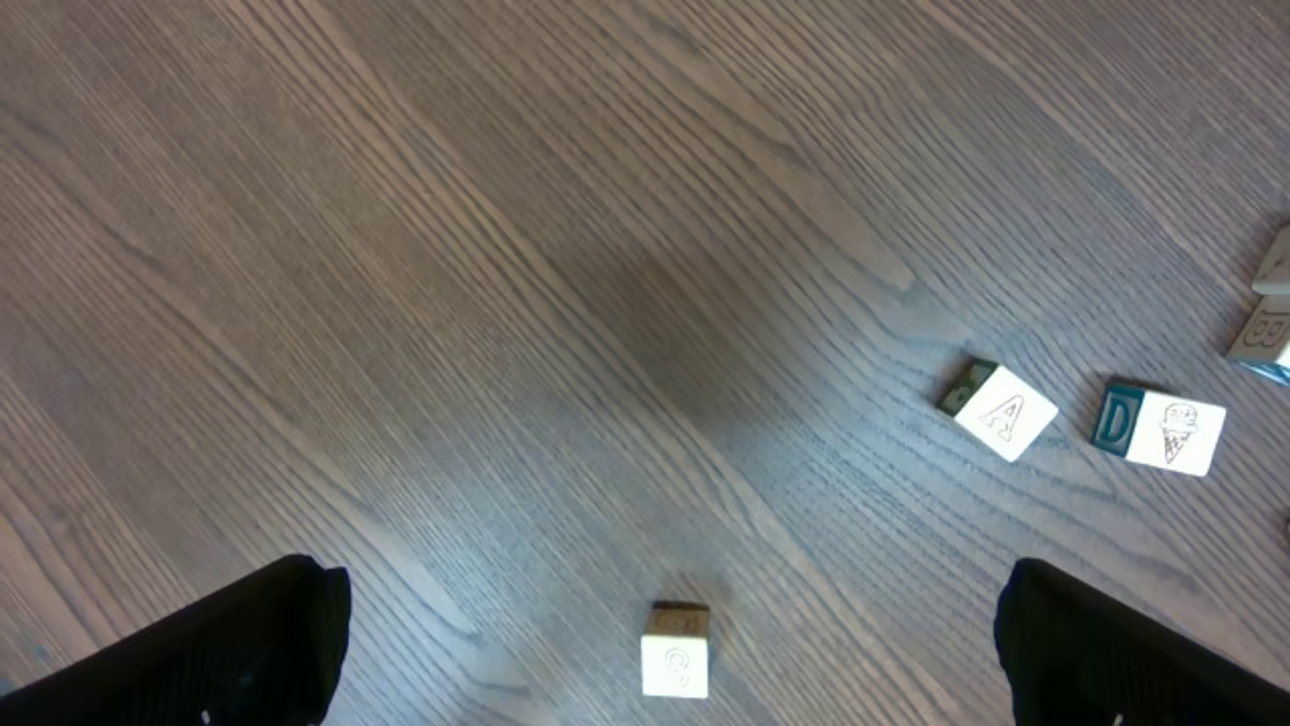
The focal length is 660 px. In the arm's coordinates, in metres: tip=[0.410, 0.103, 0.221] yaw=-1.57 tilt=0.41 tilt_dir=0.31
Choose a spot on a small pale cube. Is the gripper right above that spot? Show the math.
Small pale cube: at (674, 642)
Spot straight below the gripper: (704, 405)
Error right in the image ≈ -0.010 m
Error up in the image ≈ -0.108 m
Image right, in the arm's axes = (cos(yaw), sin(yaw)) = (cos(-1.57), sin(-1.57)) = (0.001, -1.000)
Image up, in the arm's axes = (-sin(yaw), cos(yaw)) = (1.000, 0.001)
Move = error right × image right + error up × image up = -0.010 × (0.001, -1.000) + (-0.108) × (1.000, 0.001) = (-0.108, 0.010) m
Target = tip + move = (0.410, 0.103) + (-0.108, 0.010) = (0.302, 0.113) m
Length of the move = √((-0.108)² + 0.010²) = 0.108 m
Lined up (within 0.02 m)? 0.108 ≥ 0.02, so no
